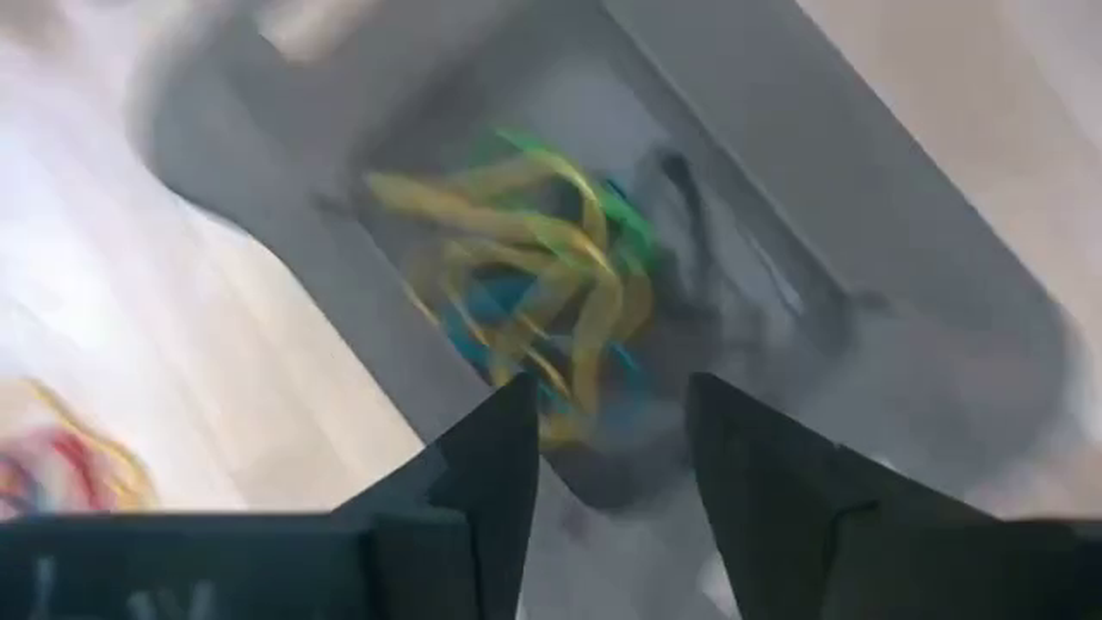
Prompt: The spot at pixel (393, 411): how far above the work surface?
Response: Its height is 0.0 centimetres.

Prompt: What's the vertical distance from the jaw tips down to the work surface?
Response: The drop is 9.6 centimetres.

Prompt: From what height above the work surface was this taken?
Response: It's 20.4 centimetres up.

